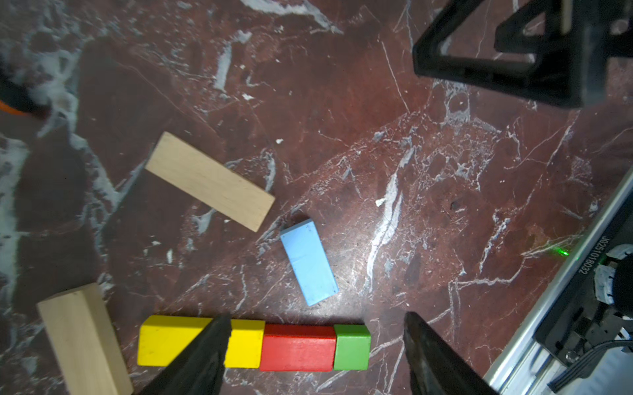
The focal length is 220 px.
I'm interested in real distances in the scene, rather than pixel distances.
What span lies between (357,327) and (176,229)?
6.80 inches

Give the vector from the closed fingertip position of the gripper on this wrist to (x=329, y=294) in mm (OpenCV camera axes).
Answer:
(11, 25, 88)

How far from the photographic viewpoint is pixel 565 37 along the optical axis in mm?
70

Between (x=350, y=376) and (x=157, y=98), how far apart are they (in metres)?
0.28

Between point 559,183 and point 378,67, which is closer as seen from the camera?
point 378,67

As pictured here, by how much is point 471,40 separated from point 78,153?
1.109 ft

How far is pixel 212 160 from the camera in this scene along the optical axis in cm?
16.5

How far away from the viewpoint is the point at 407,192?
0.20 meters

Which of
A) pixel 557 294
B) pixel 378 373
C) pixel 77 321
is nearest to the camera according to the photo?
pixel 77 321

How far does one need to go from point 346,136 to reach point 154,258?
182 mm

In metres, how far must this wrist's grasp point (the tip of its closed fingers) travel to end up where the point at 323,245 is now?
0.10

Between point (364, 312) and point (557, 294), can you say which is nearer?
point (364, 312)

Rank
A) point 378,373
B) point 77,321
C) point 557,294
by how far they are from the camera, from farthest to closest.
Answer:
1. point 557,294
2. point 378,373
3. point 77,321

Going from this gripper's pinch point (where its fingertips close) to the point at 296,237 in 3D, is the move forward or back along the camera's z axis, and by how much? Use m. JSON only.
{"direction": "forward", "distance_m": 0.081}

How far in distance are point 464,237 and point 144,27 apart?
1.042ft

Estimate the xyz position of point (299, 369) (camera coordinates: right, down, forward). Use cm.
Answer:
(-1.4, 13.4, 18.4)

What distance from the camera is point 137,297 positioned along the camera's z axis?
6.96 inches

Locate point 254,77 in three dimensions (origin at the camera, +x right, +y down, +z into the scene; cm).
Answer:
(-5.0, -9.0, 17.8)

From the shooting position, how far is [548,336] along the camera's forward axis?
0.737ft

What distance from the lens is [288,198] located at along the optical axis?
7.43 inches

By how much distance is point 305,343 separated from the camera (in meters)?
0.18

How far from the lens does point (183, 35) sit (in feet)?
0.56

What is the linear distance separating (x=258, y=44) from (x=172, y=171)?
0.375 feet

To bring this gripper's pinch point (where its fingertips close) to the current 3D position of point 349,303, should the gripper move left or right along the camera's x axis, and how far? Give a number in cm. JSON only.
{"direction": "right", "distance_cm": 3.1}

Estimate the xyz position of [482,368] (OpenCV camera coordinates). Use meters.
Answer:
(0.171, 0.166, 0.228)

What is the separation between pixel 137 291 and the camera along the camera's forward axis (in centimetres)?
17.7

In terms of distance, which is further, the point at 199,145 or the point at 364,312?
the point at 364,312
